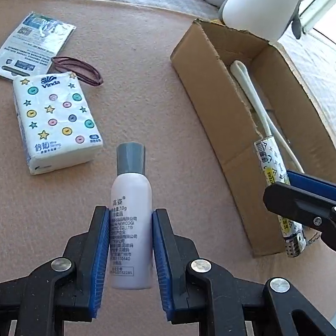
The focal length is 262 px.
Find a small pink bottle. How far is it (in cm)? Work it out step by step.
Pixel: (130, 196)
Edge pixels: (110, 215), (151, 215)
Apparent size = 151 - 110 = 41 px
True size: about 1.9 cm
Distance = focal length * true size / apparent size = 262 * 1.9 / 41 = 12.1 cm
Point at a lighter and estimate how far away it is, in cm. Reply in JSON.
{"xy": [271, 162], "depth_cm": 15.0}
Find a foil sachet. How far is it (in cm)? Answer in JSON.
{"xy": [32, 43], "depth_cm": 23.4}
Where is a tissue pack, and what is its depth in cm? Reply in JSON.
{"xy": [55, 124], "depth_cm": 18.0}
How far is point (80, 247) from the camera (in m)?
0.09
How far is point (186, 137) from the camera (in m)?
0.26
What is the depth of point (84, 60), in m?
0.26
